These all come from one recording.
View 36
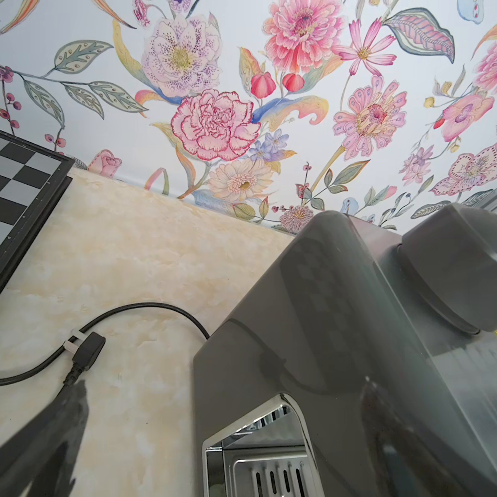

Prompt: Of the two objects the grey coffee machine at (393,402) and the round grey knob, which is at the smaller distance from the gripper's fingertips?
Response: grey coffee machine

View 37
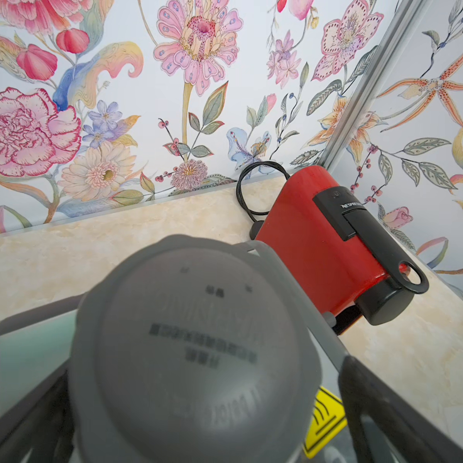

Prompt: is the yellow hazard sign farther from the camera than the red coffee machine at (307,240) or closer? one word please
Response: closer

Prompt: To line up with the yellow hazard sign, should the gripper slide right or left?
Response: right

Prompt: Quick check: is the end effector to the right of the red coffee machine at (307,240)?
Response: no

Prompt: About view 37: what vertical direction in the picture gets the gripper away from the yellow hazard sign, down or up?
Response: up

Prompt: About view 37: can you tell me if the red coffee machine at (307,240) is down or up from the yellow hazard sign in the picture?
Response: up

